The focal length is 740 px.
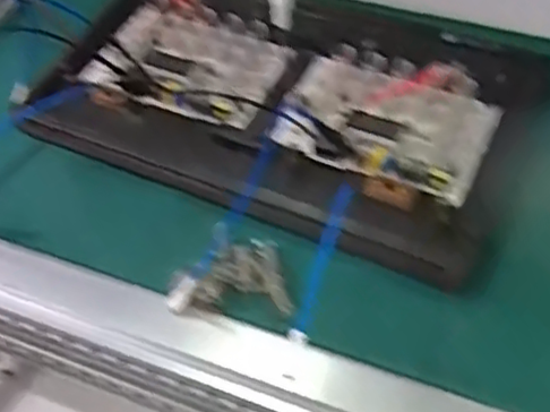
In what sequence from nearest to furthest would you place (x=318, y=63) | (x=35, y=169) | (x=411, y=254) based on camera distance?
(x=411, y=254) < (x=35, y=169) < (x=318, y=63)

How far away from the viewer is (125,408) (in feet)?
1.704

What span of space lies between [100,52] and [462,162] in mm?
284

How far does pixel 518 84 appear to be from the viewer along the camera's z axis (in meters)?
0.510

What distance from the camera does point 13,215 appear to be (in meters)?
0.496

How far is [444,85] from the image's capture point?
516mm

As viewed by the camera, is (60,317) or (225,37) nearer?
(60,317)

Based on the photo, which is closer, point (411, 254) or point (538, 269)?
point (411, 254)

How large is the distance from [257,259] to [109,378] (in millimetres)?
114

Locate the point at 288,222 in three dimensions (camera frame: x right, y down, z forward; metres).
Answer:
(0.008, 0.010, 0.468)

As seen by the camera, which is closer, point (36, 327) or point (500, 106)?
point (36, 327)

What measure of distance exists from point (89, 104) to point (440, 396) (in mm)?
307

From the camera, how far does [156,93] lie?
54.1cm

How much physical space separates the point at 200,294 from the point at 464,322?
0.166 metres

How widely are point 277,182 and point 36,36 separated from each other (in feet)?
0.653

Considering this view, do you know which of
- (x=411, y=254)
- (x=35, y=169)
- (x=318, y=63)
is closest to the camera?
(x=411, y=254)

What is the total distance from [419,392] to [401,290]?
65 mm

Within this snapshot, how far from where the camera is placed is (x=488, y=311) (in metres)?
0.471

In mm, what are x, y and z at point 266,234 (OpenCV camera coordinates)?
(-5, 18, 464)

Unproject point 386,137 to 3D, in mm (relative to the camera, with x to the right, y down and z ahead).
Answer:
(72, -44, 480)

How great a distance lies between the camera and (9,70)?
0.535 m

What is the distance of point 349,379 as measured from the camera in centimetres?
43.4

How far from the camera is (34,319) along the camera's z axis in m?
0.444
